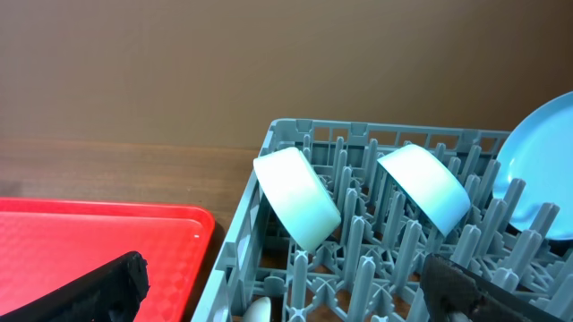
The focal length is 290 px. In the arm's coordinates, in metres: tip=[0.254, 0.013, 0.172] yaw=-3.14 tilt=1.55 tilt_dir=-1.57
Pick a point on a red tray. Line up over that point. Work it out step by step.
Red tray: pixel (64, 236)
Spot straight below the gripper: below the picture
Gap right in the picture ≈ -0.276 m
Gap up in the picture ≈ 0.217 m
Picture right, in the arm's axes = (cos(yaw), sin(yaw)) = (cos(-3.14), sin(-3.14)) = (-1.000, -0.002)
Picture up, in the arm's axes = (-sin(yaw), cos(yaw)) = (0.002, -1.000)
Move = gap right × picture right + gap up × picture up = -0.276 × (-1.000, -0.002) + 0.217 × (0.002, -1.000) = (0.276, -0.216) m
New position = tip + move = (0.254, 0.013) + (0.276, -0.216) = (0.530, -0.203) m
Distance to move = √(0.276² + (-0.216)²) = 0.350 m
Lined up already (within 0.02 m)? 0.350 ≥ 0.02, so no
